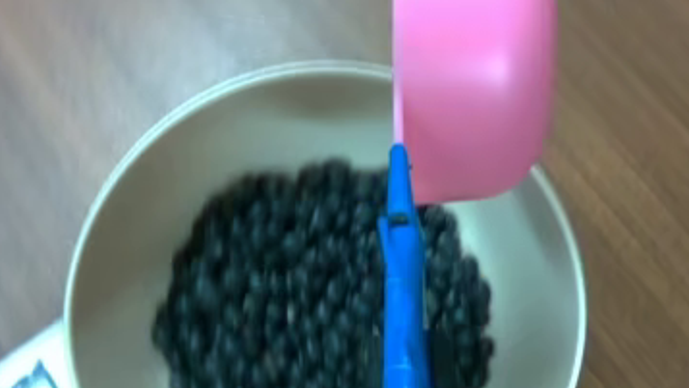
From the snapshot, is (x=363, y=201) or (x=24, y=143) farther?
(x=24, y=143)

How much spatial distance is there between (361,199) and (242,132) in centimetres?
5.5

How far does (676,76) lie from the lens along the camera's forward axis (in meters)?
0.348

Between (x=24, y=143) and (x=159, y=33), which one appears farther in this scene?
(x=159, y=33)

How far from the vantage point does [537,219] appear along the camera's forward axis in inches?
8.65

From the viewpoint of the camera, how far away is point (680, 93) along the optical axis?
34.4 cm

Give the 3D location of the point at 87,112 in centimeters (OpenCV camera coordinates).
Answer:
(-13.2, -4.1, 34.6)

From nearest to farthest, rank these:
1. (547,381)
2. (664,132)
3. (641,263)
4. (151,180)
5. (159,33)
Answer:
(547,381), (151,180), (641,263), (664,132), (159,33)

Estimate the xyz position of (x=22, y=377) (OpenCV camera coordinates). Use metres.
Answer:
(-0.137, 0.079, 0.278)

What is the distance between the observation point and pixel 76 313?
0.670ft

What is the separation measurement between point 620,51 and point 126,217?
28.4 centimetres

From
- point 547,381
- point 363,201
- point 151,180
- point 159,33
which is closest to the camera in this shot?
point 547,381

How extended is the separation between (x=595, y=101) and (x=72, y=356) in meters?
0.286

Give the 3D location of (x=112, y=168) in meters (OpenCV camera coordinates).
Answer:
(-0.116, -0.012, 0.334)

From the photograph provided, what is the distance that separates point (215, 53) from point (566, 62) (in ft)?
0.645

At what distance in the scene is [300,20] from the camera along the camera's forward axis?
1.198 feet

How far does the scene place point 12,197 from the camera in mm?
329

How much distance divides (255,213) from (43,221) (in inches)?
5.13

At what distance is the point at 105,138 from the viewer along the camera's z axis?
1.115ft

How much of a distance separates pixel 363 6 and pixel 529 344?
0.735 feet

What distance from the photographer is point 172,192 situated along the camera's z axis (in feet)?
0.790

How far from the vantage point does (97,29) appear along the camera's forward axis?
0.364m
